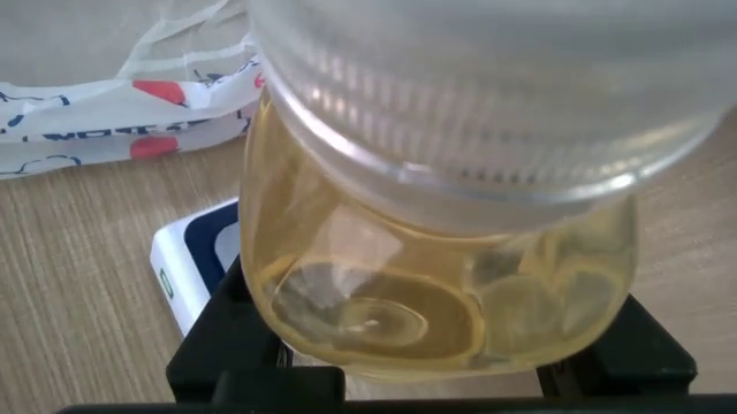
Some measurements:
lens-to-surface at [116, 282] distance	8 inches.
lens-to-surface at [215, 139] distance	11 inches.
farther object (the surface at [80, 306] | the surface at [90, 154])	The surface at [90, 154].
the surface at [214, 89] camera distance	9 inches.
